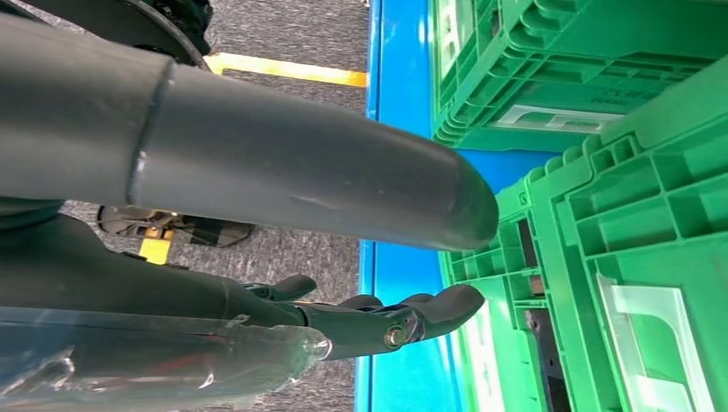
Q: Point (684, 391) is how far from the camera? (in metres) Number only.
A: 0.141
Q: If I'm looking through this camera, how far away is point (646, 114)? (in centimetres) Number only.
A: 15.2
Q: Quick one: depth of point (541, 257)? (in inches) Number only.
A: 8.3
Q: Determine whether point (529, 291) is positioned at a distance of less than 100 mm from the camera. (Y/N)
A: N.
